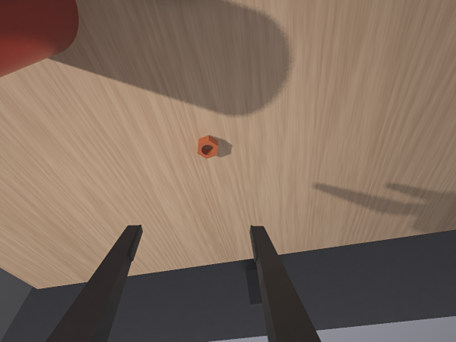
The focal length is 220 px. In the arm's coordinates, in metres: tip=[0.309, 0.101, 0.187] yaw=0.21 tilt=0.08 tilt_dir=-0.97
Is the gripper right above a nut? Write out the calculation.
Nut: at (207, 151)
Spot straight below the gripper: (200, 136)
Gap right in the image ≈ 0.007 m
Gap up in the image ≈ -0.015 m
Image right, in the arm's axes = (cos(yaw), sin(yaw)) = (cos(0.21), sin(0.21)) = (0.978, 0.208)
Image up, in the arm's axes = (-sin(yaw), cos(yaw)) = (-0.208, 0.978)
Move = gap right * image right + gap up * image up = 0.007 * (0.978, 0.208) + (-0.015) * (-0.208, 0.978) = (0.010, -0.013) m
New position = tip + move = (0.309, 0.101) + (0.010, -0.013) = (0.319, 0.088) m
Length of the move = sqrt(0.010^2 + (-0.013)^2) = 0.016 m
Lined up (within 0.02 m)? 0.016 < 0.02, so yes
